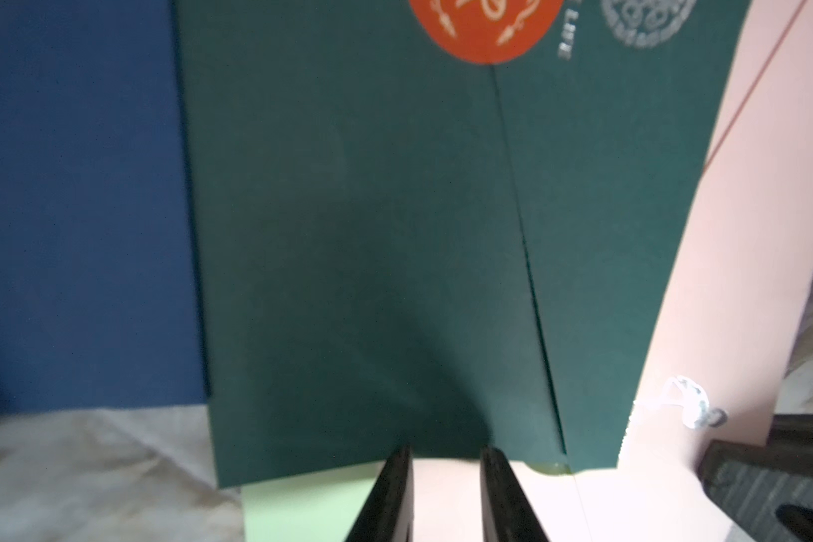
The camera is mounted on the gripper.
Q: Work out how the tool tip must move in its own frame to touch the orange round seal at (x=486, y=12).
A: Right 0.3 inches, up 4.0 inches, forward 0.9 inches
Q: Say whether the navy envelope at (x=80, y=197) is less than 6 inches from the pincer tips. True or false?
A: True
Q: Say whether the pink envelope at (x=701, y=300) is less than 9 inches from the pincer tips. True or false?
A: True
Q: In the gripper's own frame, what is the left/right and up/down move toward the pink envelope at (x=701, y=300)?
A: Right 3.2 inches, up 1.2 inches
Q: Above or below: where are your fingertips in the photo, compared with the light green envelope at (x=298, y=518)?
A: Above
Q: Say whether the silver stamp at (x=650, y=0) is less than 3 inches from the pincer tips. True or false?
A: False
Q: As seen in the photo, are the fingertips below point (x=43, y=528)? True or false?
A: False
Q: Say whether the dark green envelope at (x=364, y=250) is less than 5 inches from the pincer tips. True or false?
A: True
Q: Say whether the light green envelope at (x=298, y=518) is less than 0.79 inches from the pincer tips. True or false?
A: False
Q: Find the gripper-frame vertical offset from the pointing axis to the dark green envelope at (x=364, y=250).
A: Up 2.3 inches
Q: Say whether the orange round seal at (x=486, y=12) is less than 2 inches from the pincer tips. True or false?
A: False
